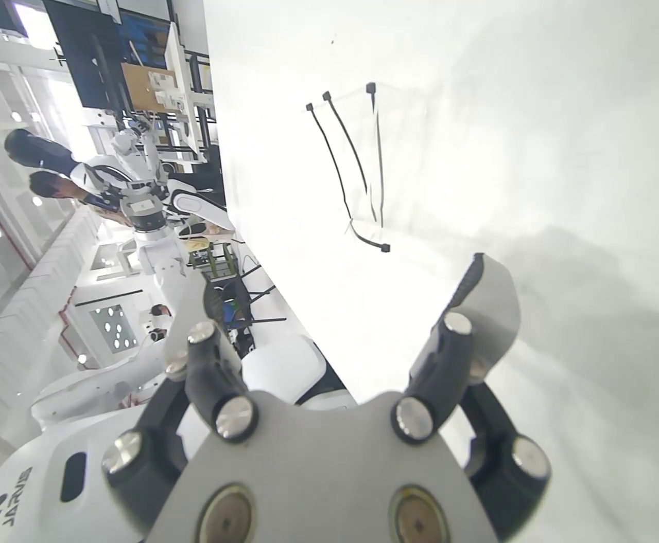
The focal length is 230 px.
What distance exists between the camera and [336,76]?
20.1 cm

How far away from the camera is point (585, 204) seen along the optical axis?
0.090 metres

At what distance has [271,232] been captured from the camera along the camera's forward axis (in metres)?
0.473

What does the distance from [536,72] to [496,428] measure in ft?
0.445

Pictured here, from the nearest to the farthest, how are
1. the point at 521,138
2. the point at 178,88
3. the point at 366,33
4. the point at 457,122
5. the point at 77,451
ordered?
the point at 521,138 < the point at 457,122 < the point at 366,33 < the point at 77,451 < the point at 178,88

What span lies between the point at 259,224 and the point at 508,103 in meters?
0.505

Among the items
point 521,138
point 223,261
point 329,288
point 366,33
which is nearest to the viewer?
point 521,138

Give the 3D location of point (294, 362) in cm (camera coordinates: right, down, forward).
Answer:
(-12.2, 25.8, 54.8)

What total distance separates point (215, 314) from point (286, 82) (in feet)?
0.969

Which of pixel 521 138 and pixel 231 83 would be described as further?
pixel 231 83

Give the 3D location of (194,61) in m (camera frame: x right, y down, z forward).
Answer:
(-1.213, -1.557, 1.849)

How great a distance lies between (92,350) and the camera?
3.794m

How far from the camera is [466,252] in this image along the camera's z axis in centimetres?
13.5

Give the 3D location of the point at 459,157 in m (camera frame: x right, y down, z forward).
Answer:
(0.064, -0.055, 0.128)

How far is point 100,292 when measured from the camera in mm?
3832

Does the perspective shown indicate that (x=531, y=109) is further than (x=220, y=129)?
No

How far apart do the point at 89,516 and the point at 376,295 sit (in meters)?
0.542

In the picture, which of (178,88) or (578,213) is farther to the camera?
(178,88)

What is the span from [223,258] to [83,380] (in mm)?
3622

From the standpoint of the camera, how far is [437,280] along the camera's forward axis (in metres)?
0.156

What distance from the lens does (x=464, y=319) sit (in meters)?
0.077

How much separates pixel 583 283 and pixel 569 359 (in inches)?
1.50

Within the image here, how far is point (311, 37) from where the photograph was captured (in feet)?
0.716
